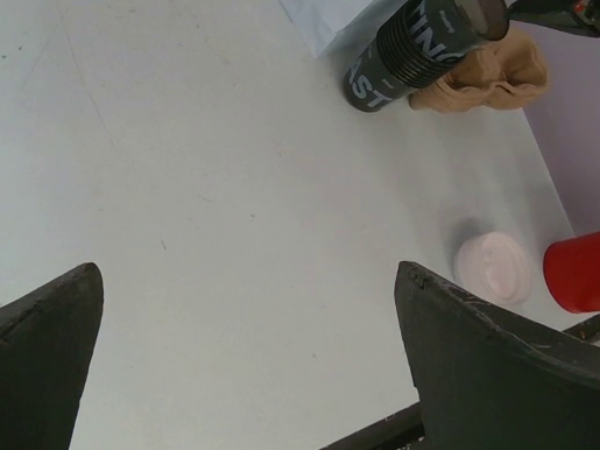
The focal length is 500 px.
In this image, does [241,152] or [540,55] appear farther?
[540,55]

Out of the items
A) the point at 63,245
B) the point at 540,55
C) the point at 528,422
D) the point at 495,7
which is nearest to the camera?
the point at 528,422

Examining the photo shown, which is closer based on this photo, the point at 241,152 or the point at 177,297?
the point at 177,297

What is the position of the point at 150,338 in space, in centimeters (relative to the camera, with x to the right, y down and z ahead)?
(-14.0, 10.6, 45.6)

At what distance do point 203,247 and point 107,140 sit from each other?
14.4 centimetres

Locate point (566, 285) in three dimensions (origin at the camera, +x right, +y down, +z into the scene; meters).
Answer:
(0.363, 0.082, 0.723)

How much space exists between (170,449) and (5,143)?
316mm

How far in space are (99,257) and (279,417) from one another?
0.771ft

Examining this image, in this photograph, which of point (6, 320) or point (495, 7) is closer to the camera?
point (6, 320)

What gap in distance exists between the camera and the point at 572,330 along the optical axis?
0.75 metres

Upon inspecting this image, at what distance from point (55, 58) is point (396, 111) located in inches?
17.02

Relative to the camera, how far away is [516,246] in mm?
667

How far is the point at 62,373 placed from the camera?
0.11m

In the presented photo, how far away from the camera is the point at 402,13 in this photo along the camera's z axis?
1.773 ft

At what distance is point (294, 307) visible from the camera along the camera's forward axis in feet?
1.77

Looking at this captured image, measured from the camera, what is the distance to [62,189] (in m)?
0.45

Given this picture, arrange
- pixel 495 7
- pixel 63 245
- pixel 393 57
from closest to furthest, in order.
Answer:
1. pixel 63 245
2. pixel 495 7
3. pixel 393 57

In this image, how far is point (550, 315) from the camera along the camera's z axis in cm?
73.1

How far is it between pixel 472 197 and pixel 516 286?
13.3 centimetres

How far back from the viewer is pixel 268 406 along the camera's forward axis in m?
0.50

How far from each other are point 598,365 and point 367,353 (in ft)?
1.66

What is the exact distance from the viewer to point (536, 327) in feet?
0.33

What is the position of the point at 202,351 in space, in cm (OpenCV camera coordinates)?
(-9.5, 12.1, 47.7)
